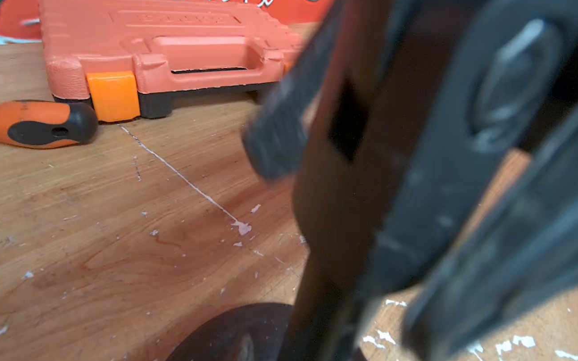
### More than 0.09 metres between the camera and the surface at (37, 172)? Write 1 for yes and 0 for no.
1

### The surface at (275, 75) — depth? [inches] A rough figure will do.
13 inches

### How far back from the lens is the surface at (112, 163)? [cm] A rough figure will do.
24 centimetres

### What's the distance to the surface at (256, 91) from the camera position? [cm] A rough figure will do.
34 centimetres

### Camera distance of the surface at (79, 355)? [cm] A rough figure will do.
14 centimetres

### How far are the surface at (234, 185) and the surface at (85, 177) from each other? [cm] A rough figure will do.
11 centimetres

